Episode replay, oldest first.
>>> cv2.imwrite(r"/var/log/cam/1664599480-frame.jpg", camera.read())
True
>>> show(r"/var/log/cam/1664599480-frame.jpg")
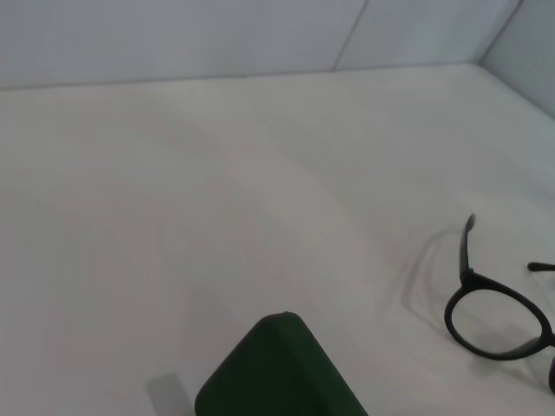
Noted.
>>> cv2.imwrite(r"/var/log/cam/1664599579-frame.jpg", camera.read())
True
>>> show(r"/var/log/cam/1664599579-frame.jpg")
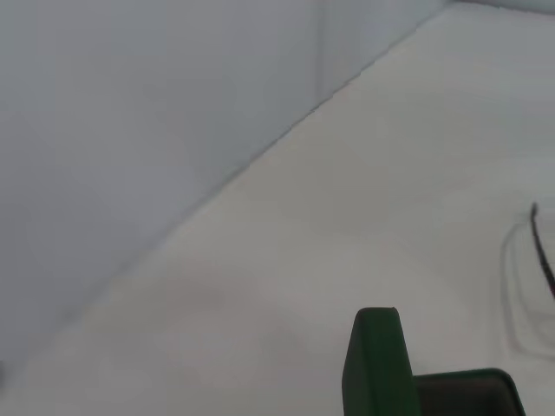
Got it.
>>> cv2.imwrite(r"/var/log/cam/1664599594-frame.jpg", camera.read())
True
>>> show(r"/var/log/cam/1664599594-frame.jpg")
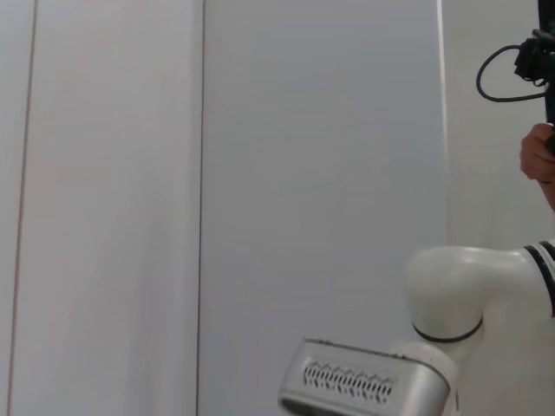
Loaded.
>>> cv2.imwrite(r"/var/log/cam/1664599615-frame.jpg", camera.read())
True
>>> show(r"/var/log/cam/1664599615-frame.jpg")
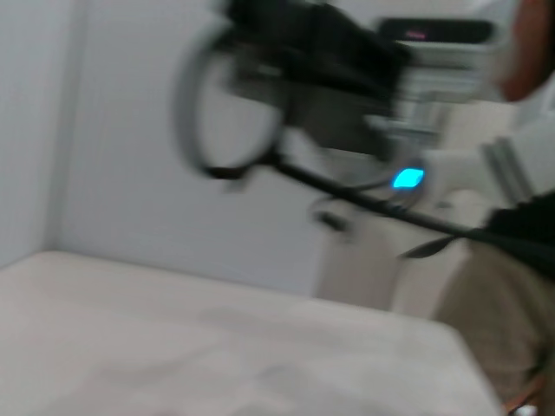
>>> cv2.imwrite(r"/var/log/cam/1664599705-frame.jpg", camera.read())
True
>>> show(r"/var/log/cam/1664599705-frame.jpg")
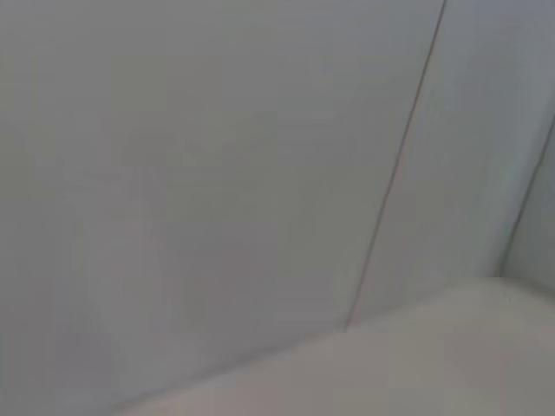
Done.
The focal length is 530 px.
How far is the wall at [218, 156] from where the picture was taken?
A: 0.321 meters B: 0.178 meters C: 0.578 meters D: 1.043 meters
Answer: A: 0.321 meters
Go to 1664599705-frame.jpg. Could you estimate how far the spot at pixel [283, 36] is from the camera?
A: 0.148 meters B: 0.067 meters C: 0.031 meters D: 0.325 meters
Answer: D: 0.325 meters
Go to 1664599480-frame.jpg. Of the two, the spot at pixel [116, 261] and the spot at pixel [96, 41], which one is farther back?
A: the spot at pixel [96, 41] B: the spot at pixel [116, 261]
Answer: A: the spot at pixel [96, 41]
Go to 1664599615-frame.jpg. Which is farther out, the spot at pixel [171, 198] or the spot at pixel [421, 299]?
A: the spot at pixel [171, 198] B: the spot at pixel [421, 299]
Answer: B: the spot at pixel [421, 299]
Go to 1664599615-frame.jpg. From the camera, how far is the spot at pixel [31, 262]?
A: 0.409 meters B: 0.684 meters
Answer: B: 0.684 meters
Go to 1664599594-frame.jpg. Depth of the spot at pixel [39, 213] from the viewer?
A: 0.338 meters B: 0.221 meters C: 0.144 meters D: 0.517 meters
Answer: D: 0.517 meters
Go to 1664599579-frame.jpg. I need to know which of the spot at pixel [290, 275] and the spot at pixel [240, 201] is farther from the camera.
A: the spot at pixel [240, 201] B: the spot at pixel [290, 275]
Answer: A: the spot at pixel [240, 201]
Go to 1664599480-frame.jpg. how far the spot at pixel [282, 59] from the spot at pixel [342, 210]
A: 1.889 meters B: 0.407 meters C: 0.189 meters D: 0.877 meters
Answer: C: 0.189 meters
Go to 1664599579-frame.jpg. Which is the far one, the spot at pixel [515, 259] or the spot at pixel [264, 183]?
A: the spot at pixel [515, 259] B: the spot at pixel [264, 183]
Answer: B: the spot at pixel [264, 183]
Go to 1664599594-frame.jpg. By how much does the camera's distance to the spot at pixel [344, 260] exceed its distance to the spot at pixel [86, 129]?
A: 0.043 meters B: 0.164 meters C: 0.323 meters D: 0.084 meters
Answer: B: 0.164 meters
